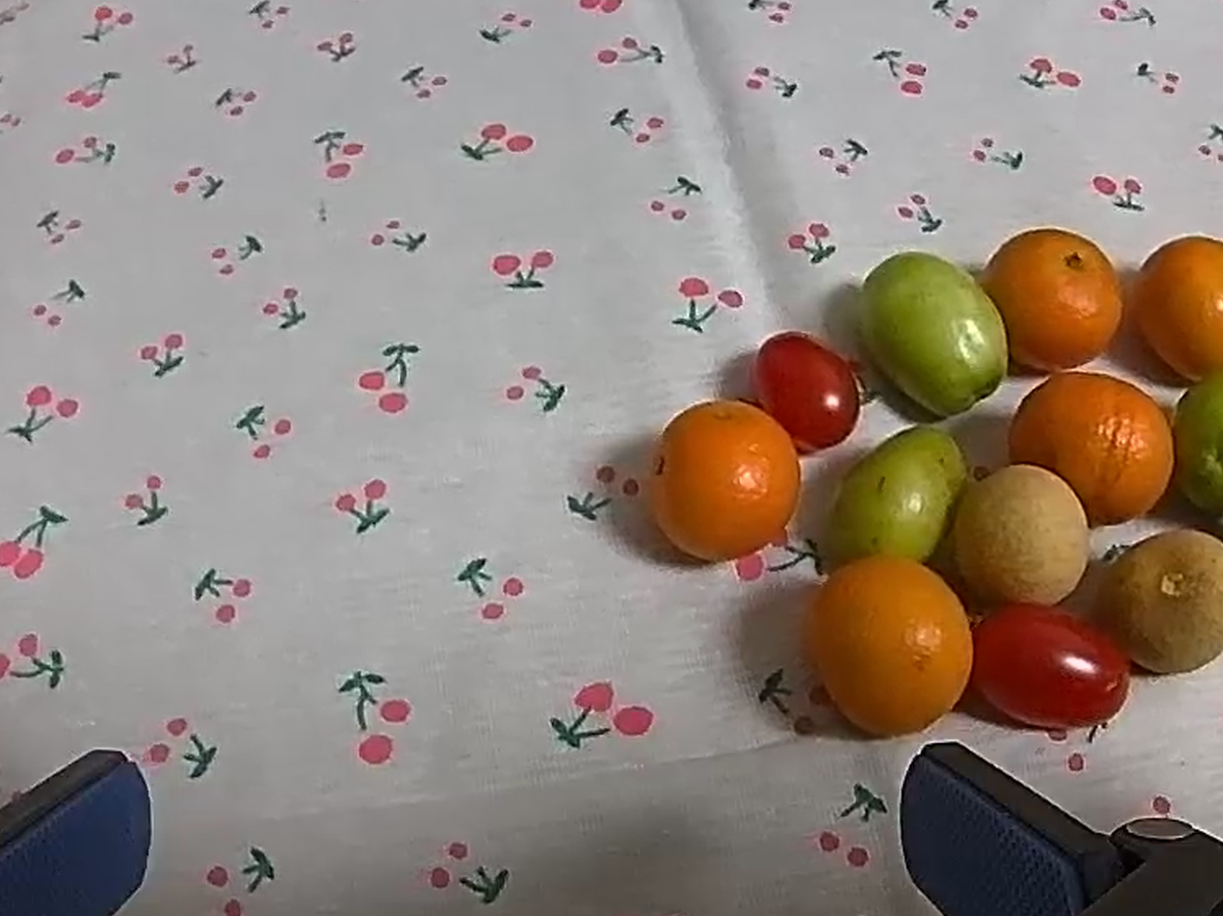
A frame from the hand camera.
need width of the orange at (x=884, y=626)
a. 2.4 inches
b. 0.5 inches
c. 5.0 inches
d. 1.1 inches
d. 1.1 inches

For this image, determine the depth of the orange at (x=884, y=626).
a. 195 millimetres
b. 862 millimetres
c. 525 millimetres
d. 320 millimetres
a. 195 millimetres

